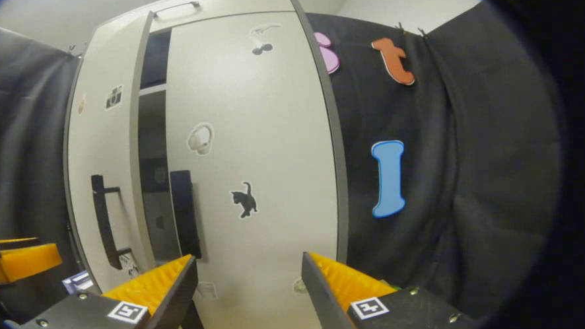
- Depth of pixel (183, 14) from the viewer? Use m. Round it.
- 0.32m
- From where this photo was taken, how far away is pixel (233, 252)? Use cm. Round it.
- 28cm
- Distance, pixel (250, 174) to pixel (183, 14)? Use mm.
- 453mm
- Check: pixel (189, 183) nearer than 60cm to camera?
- Yes
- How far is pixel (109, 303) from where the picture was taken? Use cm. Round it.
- 5cm
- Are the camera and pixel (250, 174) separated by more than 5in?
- Yes
